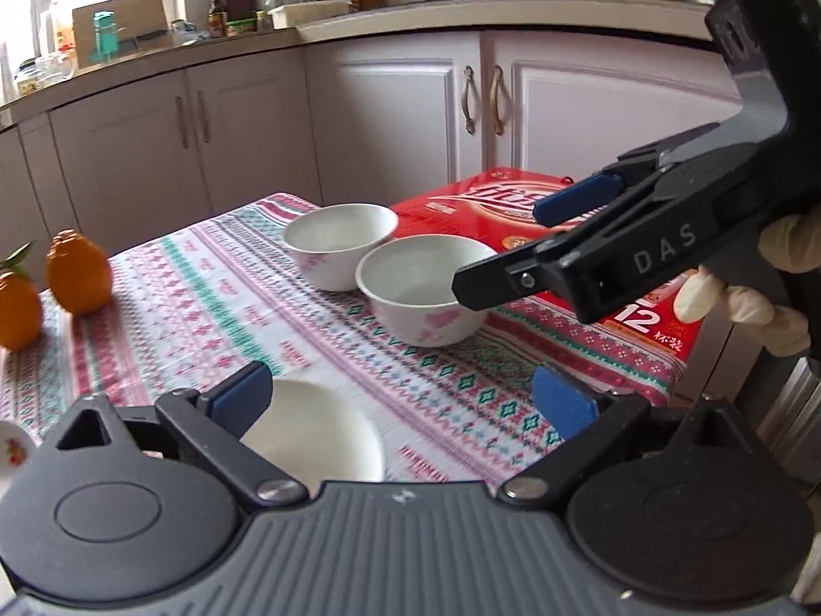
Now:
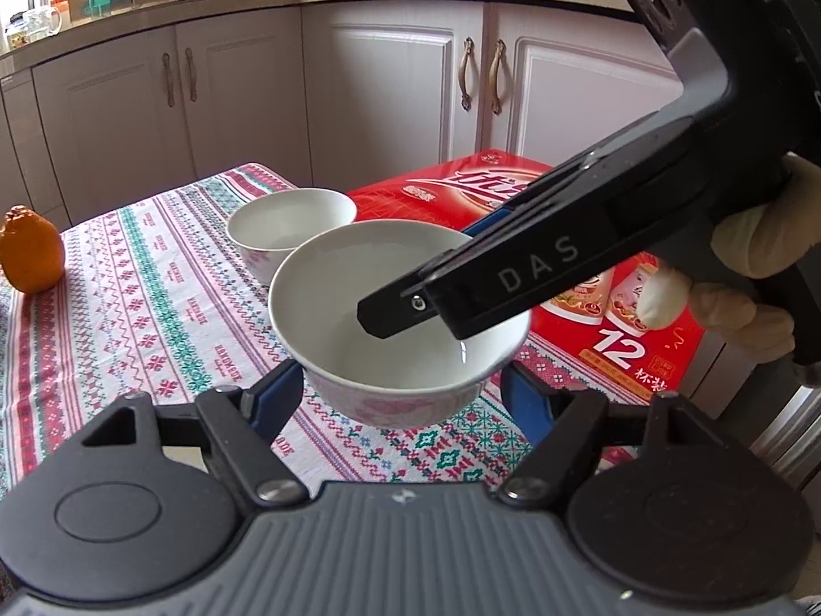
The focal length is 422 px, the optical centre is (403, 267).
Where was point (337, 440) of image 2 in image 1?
[409, 404]
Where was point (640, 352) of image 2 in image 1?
[655, 319]
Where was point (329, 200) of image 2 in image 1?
[370, 213]
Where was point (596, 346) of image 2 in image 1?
[617, 317]
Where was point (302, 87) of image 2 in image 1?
[309, 125]
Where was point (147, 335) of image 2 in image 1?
[210, 340]
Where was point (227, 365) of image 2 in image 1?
[296, 357]
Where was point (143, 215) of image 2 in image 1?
[183, 242]
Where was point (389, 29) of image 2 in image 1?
[391, 63]
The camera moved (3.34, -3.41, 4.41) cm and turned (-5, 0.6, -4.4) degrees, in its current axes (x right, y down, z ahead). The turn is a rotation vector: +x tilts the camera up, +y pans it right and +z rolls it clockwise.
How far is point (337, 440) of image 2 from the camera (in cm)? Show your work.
In image 1: (409, 404)
Lens distortion: too large to triangulate
Depth by eye ~ 22.9 cm
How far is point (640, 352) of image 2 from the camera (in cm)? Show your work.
In image 1: (655, 319)
Lens distortion: too large to triangulate
Depth by eye ~ 30.5 cm
